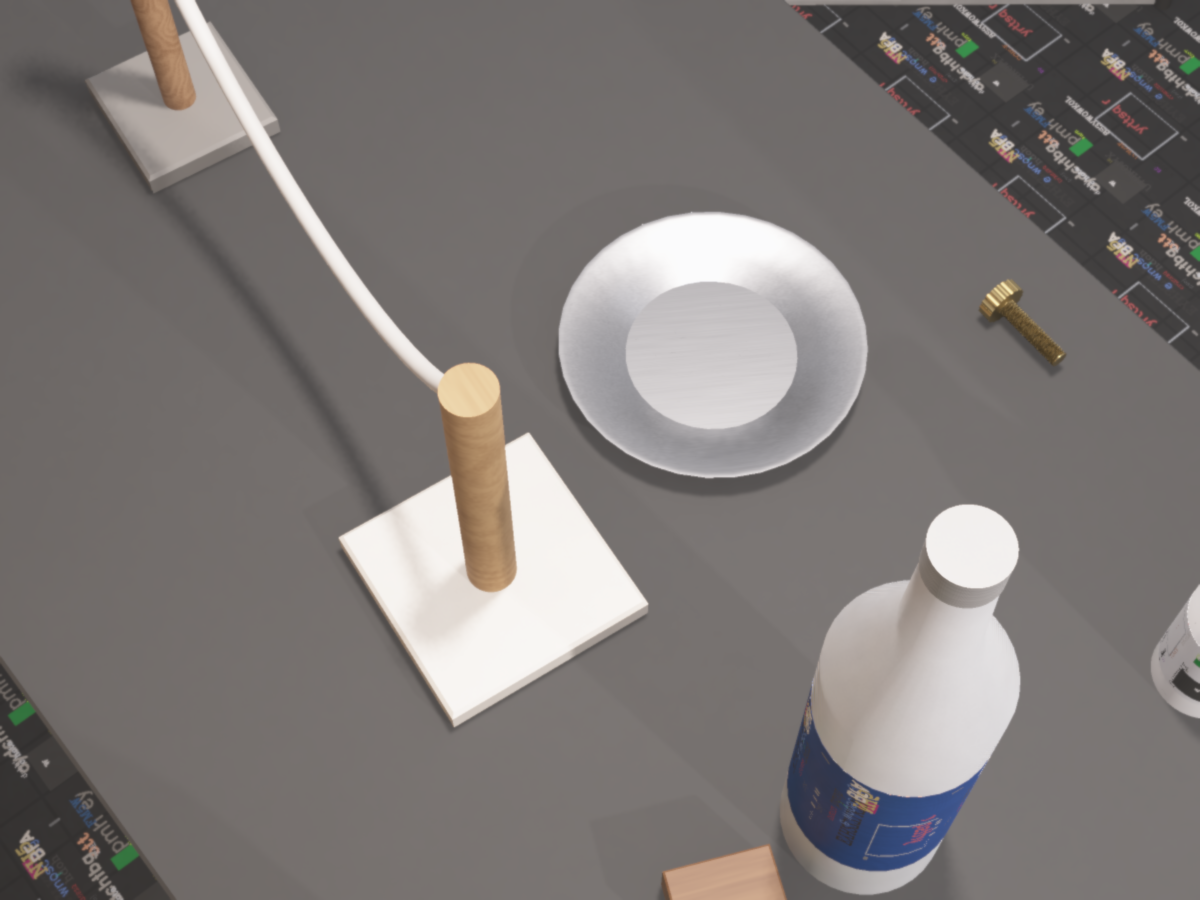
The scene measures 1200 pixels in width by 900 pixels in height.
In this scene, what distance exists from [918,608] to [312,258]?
49.2 cm

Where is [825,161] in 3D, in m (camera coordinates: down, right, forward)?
(-0.162, 0.126, 1.057)

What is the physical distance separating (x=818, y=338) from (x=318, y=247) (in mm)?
272

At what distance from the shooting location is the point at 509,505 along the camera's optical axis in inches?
33.67

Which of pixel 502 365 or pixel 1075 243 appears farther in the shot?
pixel 1075 243

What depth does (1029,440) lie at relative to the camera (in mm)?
975

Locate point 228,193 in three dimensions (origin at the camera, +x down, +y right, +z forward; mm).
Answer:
(-143, -206, 1047)

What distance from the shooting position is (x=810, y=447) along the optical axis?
0.953 m

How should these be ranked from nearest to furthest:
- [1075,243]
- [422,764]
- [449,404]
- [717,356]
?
[449,404] → [422,764] → [717,356] → [1075,243]

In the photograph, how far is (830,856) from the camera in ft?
2.726

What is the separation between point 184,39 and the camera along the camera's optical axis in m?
1.079

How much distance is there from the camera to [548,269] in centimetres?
102.4

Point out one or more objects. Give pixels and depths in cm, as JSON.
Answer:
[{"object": "bottle", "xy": [904, 711], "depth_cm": 68.5}, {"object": "bolt", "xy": [1014, 314], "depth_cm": 99.2}]

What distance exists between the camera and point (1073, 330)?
1.005 meters

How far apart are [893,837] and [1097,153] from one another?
1.423m

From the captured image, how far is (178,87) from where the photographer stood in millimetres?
1038

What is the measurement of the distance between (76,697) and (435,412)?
22.9 cm

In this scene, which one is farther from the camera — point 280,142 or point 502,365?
point 280,142
